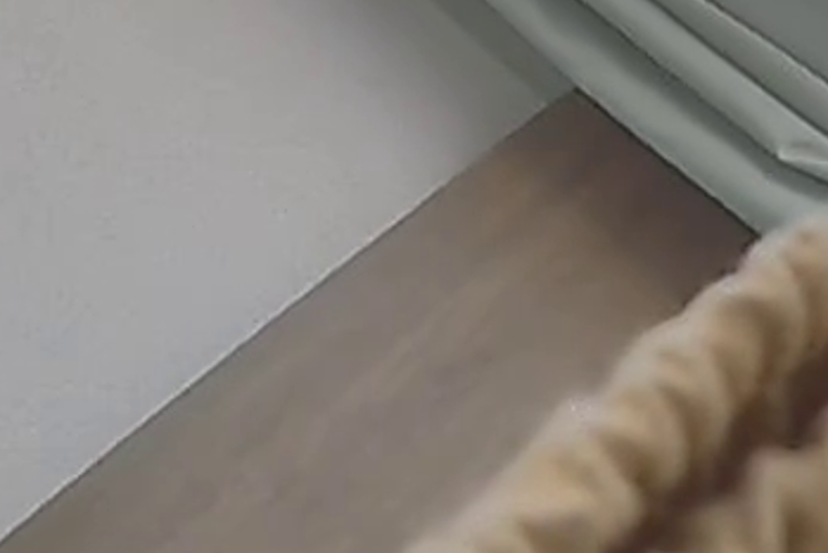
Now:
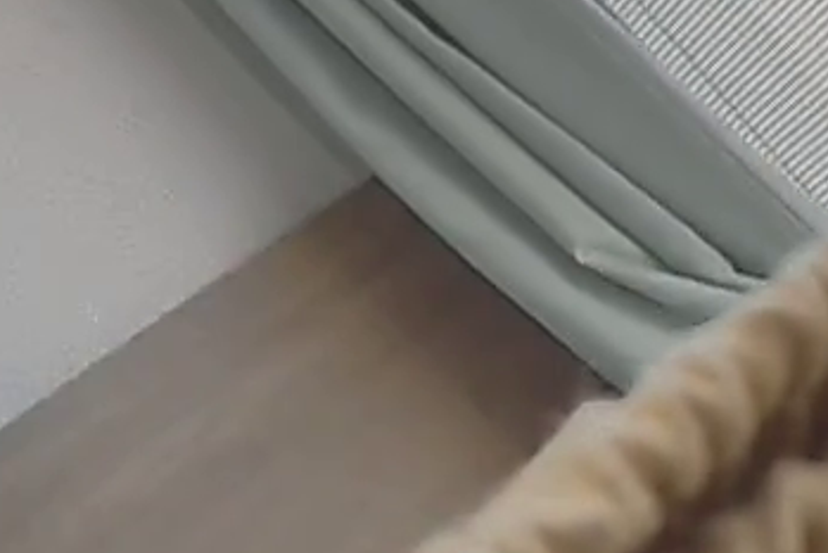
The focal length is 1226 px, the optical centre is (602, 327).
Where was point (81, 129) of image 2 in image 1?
[287, 62]
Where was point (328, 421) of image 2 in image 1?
[547, 323]
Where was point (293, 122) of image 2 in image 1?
[491, 42]
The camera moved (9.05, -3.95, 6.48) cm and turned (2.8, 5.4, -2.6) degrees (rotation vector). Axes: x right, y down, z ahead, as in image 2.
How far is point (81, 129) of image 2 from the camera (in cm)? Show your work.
Same point in image 1: (287, 62)
Lens distortion: too large to triangulate
Estimated depth ≈ 122.7 cm
